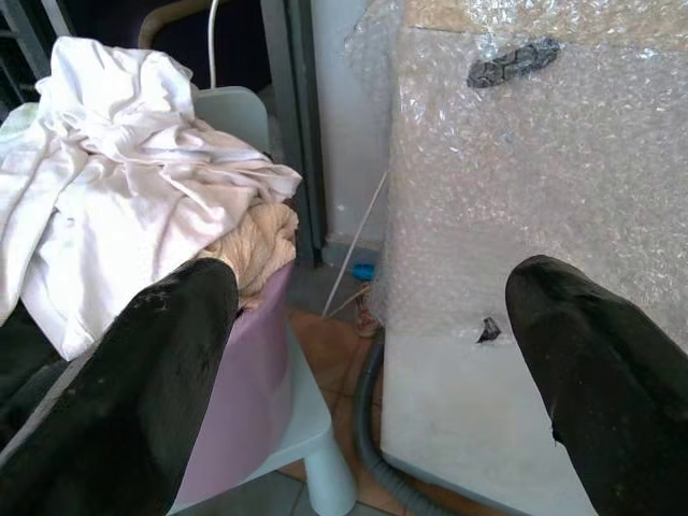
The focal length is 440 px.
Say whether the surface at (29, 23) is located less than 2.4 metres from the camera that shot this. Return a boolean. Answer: True
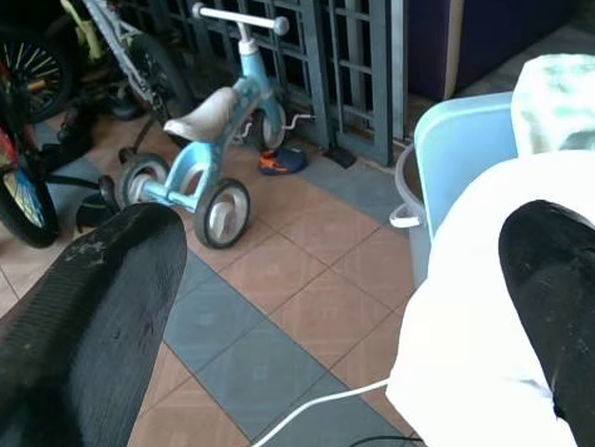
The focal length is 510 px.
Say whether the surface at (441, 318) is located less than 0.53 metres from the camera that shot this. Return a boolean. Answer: True
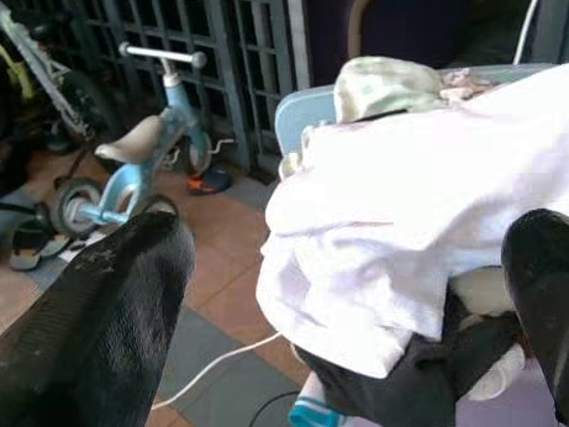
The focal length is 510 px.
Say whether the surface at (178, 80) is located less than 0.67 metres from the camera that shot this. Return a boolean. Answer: False
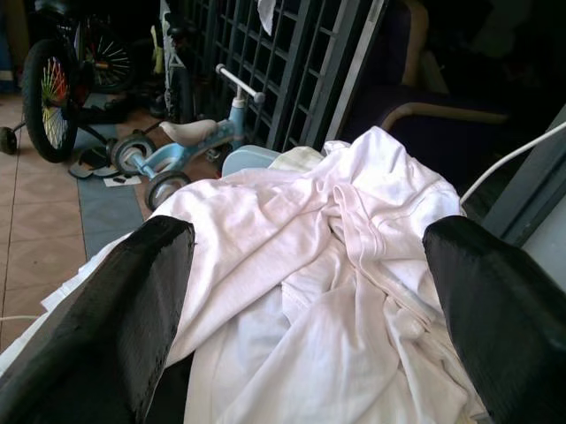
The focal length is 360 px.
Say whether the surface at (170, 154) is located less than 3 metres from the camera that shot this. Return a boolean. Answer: True
